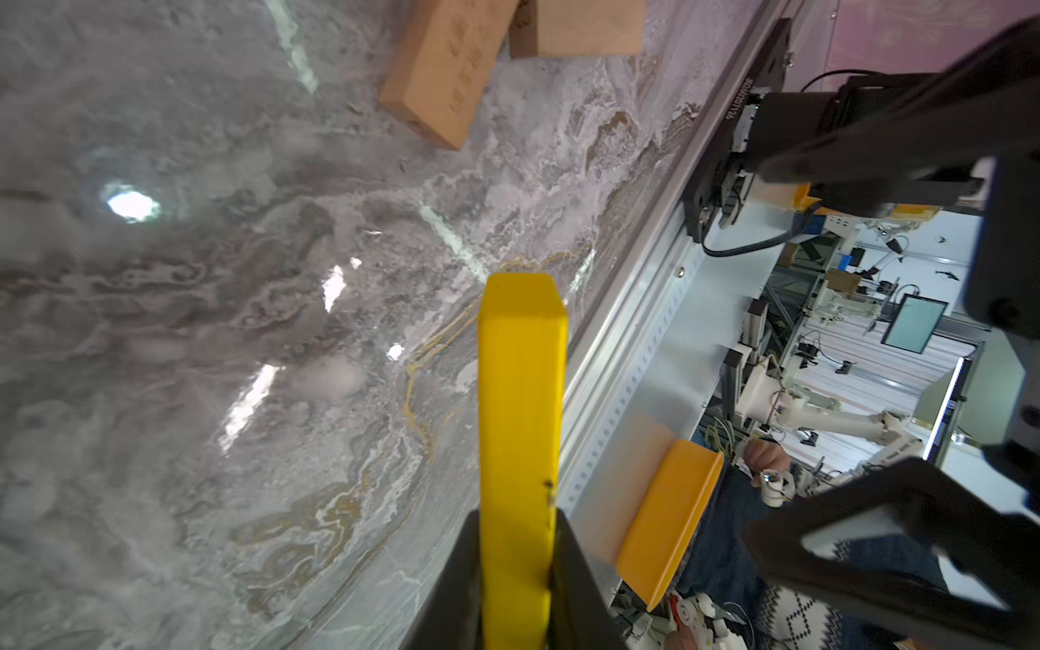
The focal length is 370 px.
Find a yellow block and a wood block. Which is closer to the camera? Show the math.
Yellow block: at (521, 326), depth: about 5.7 cm
Wood block: at (431, 93), depth: about 10.7 cm
Depths: 5.7 < 10.7
Closer: yellow block
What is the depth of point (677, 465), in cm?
57.0
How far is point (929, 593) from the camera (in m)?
0.088
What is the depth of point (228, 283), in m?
0.098
